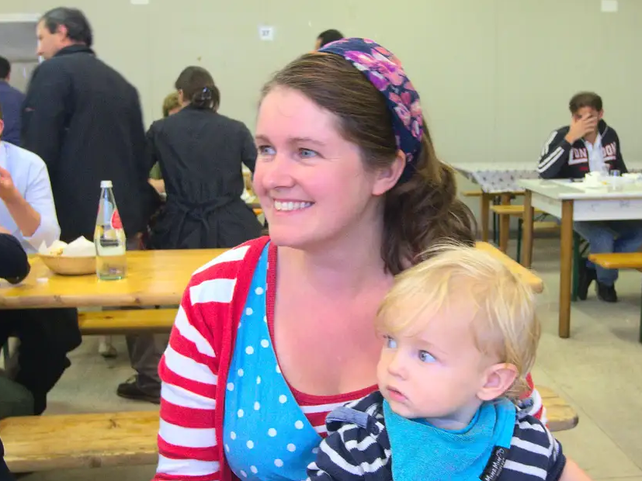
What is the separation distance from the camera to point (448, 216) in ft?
4.72

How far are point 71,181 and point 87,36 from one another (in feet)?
2.42

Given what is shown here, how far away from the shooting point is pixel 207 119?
174 inches

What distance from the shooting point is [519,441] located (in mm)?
1169

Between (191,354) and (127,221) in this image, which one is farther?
(127,221)

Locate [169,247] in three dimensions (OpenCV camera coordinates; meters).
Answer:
(-0.81, 0.04, 4.65)

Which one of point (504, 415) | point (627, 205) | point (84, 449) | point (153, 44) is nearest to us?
point (504, 415)

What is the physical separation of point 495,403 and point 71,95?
11.4ft

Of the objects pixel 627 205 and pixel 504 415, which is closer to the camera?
pixel 504 415

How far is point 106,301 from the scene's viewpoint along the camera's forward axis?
2.67 meters

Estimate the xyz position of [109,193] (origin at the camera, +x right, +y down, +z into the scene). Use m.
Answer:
(-0.68, -0.15, 2.84)

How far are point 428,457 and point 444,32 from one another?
8574mm

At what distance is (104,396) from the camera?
4256 mm

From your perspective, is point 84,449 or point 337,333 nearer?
point 337,333

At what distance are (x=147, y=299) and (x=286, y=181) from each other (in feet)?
4.99

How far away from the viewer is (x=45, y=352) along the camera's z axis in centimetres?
330

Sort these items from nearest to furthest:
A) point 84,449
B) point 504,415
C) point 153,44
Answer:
point 504,415
point 84,449
point 153,44

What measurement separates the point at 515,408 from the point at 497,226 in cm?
826

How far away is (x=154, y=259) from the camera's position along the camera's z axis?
3.35 meters

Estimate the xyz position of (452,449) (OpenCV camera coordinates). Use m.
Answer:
(0.17, 0.27, 1.09)

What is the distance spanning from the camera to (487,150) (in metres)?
9.38

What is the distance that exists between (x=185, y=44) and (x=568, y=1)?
4156mm

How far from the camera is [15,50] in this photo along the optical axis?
29.5 ft
